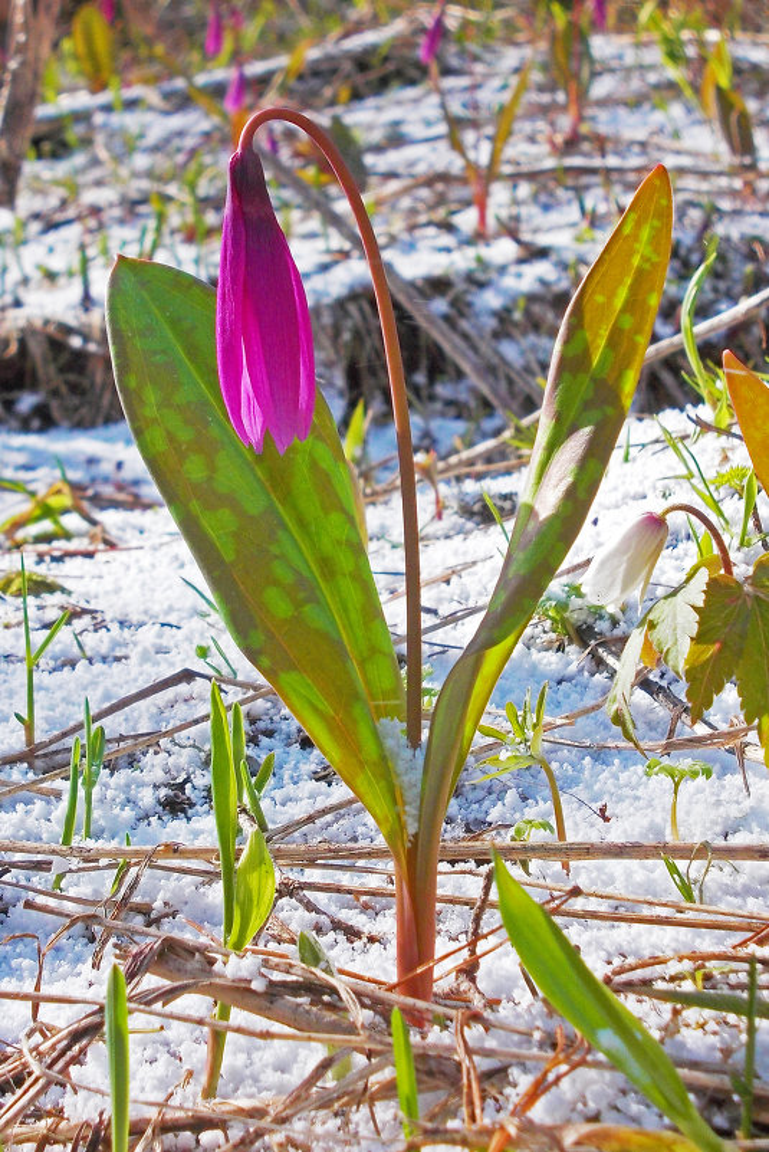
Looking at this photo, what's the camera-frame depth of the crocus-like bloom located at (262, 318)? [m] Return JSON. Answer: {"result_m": 0.252}
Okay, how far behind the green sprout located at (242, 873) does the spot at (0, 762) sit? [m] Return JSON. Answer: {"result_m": 0.097}
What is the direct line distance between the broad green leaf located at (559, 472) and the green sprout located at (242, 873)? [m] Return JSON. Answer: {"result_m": 0.084}
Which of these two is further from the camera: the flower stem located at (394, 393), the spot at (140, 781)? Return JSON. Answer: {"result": "spot at (140, 781)"}
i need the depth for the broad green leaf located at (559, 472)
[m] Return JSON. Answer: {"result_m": 0.265}
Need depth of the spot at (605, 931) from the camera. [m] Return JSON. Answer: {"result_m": 0.272}
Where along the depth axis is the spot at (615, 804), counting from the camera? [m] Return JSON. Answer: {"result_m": 0.308}
